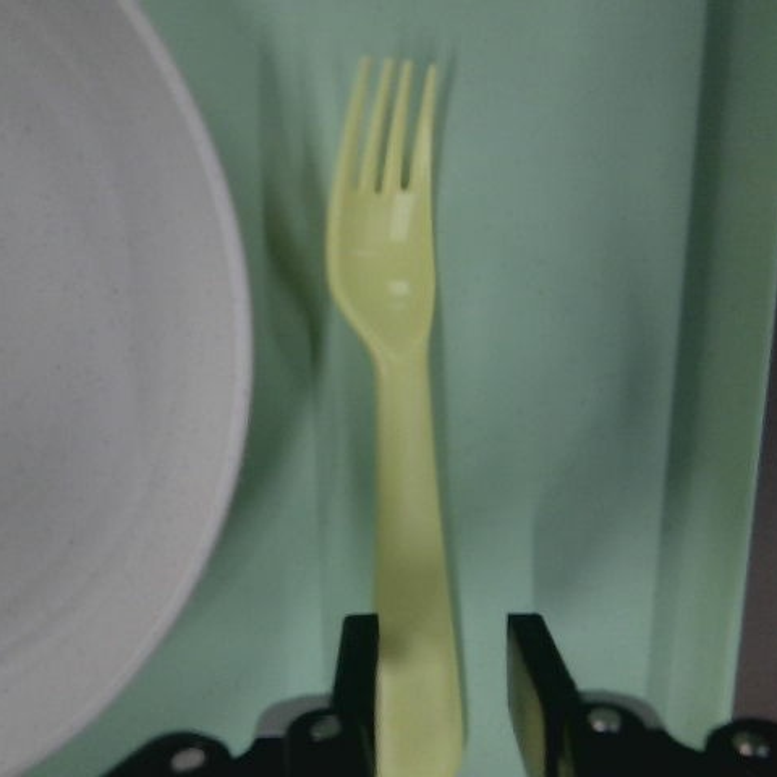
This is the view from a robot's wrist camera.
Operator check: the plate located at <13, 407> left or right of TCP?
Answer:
Left
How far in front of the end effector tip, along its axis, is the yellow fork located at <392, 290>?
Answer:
Approx. 0.6 cm
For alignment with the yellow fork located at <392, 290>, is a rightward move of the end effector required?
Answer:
Nope
